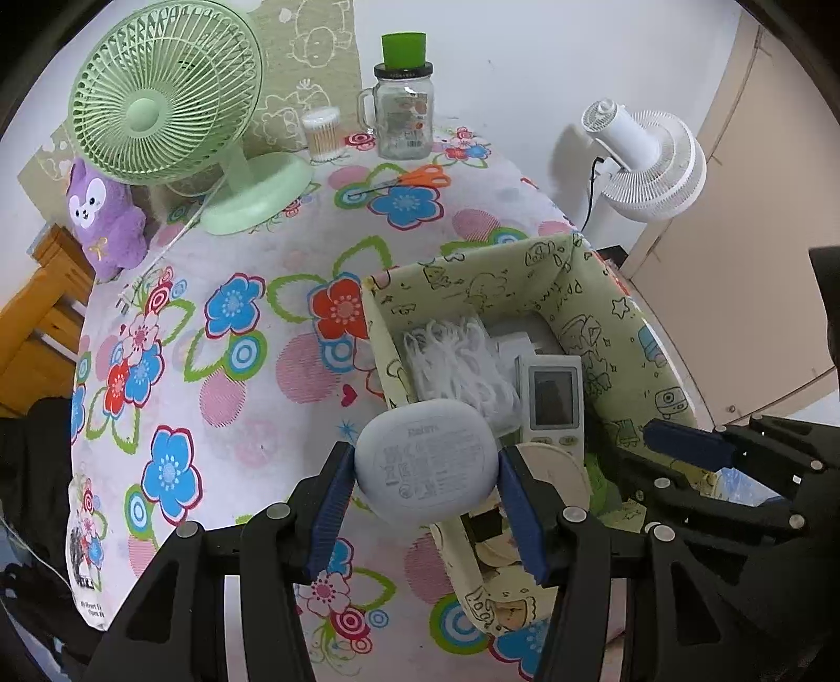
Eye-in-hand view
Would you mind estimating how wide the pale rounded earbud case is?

Approximately 5.2 cm

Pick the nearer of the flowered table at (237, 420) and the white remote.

The white remote

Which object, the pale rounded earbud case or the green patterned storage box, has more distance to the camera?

The green patterned storage box

